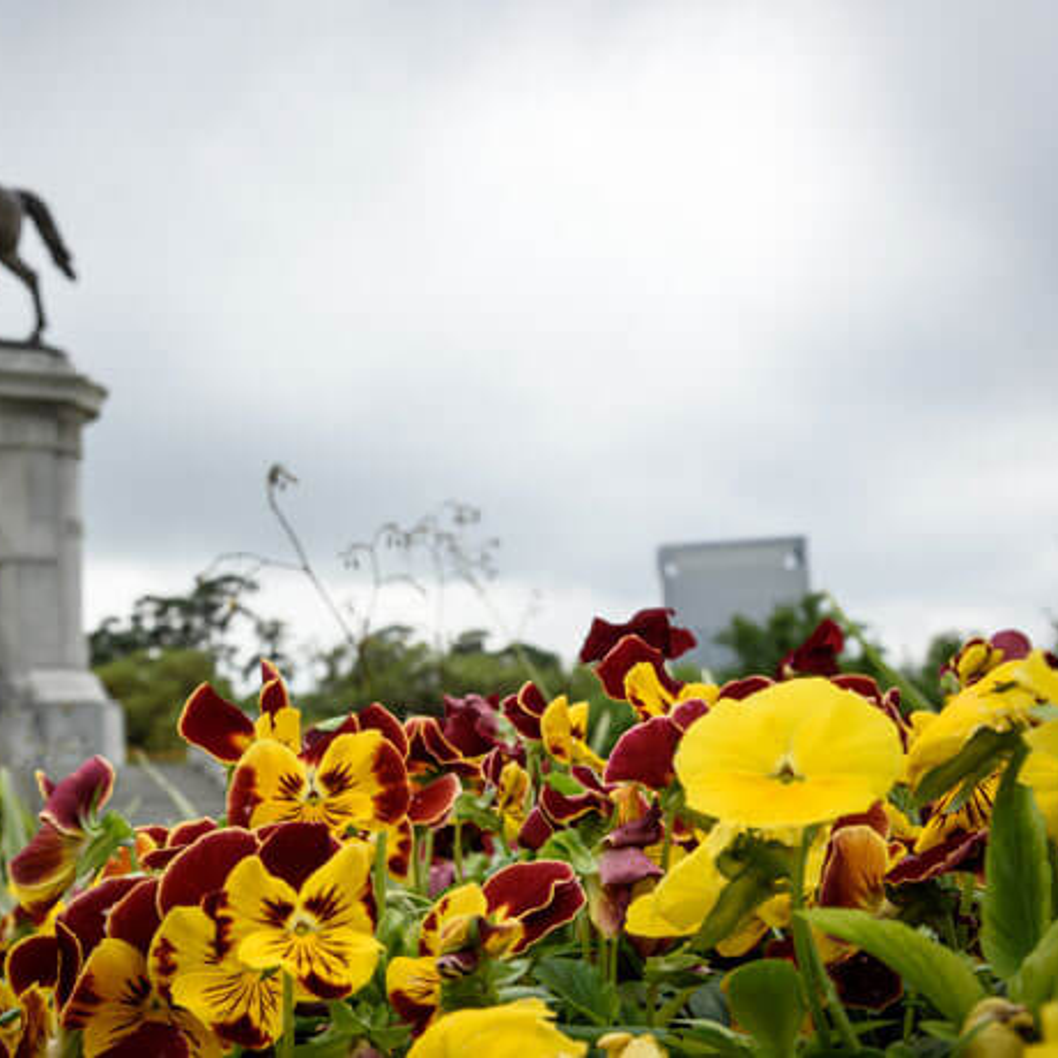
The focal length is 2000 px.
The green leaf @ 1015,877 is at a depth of 55.1 cm.
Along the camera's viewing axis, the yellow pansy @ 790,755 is 54.6 cm out.
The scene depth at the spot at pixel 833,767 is 54.5 cm.
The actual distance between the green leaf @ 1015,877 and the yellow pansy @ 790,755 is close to 7.2 cm.
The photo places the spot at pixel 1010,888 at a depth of 55.1 cm.
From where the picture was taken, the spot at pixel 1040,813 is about 55.4 cm away.
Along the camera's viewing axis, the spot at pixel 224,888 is 56.2 cm out.
